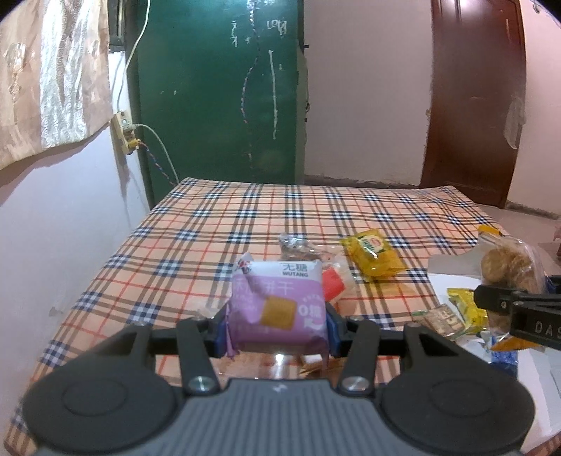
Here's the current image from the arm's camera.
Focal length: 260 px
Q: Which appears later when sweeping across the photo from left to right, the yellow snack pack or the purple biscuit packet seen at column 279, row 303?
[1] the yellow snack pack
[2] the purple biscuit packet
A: 1
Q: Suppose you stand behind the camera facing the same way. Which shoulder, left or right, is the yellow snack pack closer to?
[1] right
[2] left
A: 1
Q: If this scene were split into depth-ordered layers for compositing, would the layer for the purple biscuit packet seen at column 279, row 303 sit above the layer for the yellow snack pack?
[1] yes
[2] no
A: 1
